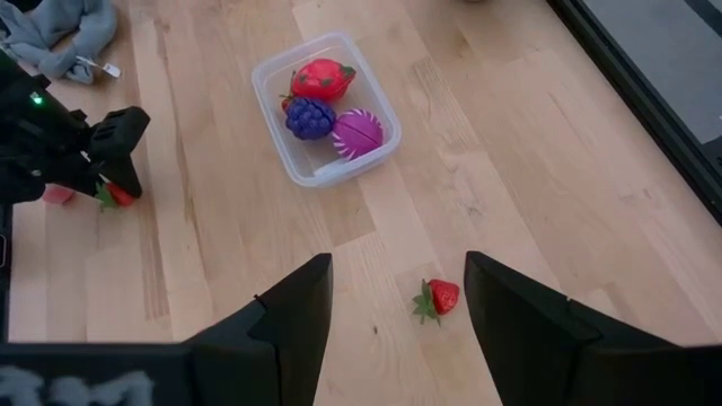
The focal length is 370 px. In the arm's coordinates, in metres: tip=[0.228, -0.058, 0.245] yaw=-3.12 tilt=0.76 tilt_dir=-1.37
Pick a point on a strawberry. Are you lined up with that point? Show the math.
Strawberry: pixel (437, 299)
Where the gripper would land if lowered vertically: (417, 325)
Error right in the image ≈ 0.018 m
Error up in the image ≈ 0.021 m
Image right, in the arm's axes = (cos(yaw), sin(yaw)) = (cos(-3.12), sin(-3.12)) = (-1.000, -0.022)
Image up, in the arm's axes = (-sin(yaw), cos(yaw)) = (0.022, -1.000)
Move = error right × image right + error up × image up = 0.018 × (-1.000, -0.022) + 0.021 × (0.022, -1.000) = (-0.018, -0.021) m
Target = tip + move = (0.228, -0.058) + (-0.018, -0.021) = (0.210, -0.079) m
Distance to move = √((-0.018)² + (-0.021)²) = 0.028 m
Lined up (within 0.02 m)? 0.028 ≥ 0.02, so no
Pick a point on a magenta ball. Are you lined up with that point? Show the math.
Magenta ball: pixel (357, 133)
Where the gripper would land if lowered vertically: (417, 325)
Error right in the image ≈ -0.051 m
Error up in the image ≈ 0.183 m
Image right, in the arm's axes = (cos(yaw), sin(yaw)) = (cos(-3.12), sin(-3.12)) = (-1.000, -0.022)
Image up, in the arm's axes = (-sin(yaw), cos(yaw)) = (0.022, -1.000)
Move = error right × image right + error up × image up = -0.051 × (-1.000, -0.022) + 0.183 × (0.022, -1.000) = (0.055, -0.182) m
Target = tip + move = (0.228, -0.058) + (0.055, -0.182) = (0.283, -0.240) m
Distance to move = √(0.055² + (-0.182)²) = 0.190 m
Lined up (within 0.02 m)? 0.190 ≥ 0.02, so no
